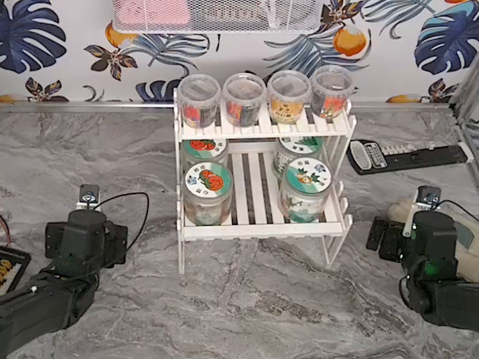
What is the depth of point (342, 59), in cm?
117.3
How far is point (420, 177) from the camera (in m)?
1.111
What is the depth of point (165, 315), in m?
0.911
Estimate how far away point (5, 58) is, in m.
1.172
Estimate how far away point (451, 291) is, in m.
0.666
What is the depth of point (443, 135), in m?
1.192
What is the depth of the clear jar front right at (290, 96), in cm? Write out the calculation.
Edge pixels: (290, 69), (290, 124)
Actual size ≈ 9.0 cm
Size in the image = 124 − 69 = 55 px
Focal length ≈ 500 px
Depth = focal length × actual size ÷ size in the image = 500 × 9.0 ÷ 55 = 81.8 cm
